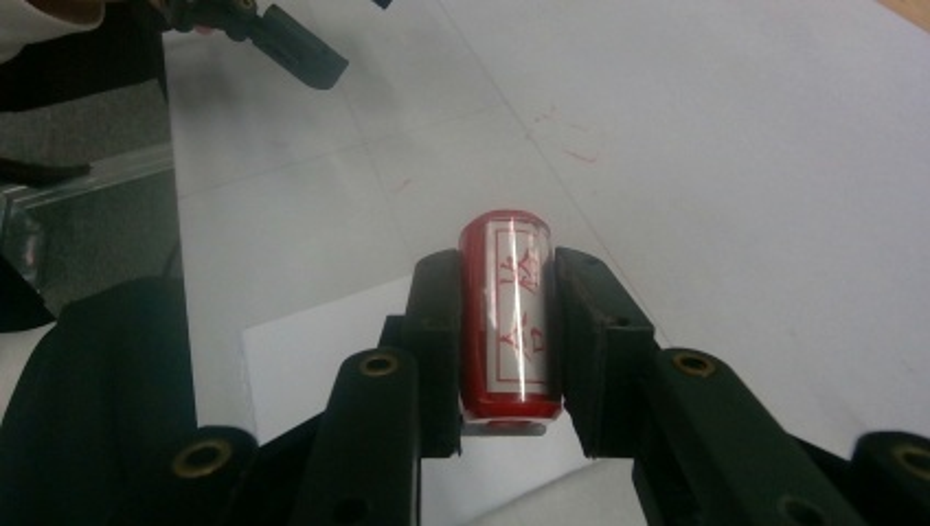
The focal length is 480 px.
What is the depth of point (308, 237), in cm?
24.3
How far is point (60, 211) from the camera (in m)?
1.029
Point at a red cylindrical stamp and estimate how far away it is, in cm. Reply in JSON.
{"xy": [512, 397], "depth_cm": 8.8}
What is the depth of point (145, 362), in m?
0.272
